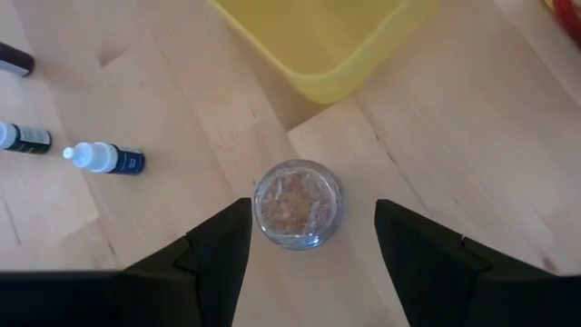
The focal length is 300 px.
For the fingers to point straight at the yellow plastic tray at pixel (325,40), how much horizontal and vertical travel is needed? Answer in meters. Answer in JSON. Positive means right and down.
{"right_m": 0.012, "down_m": -0.062}
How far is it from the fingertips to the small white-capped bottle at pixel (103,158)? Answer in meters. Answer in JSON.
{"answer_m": 0.133}
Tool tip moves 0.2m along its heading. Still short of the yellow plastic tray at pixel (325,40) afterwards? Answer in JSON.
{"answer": false}
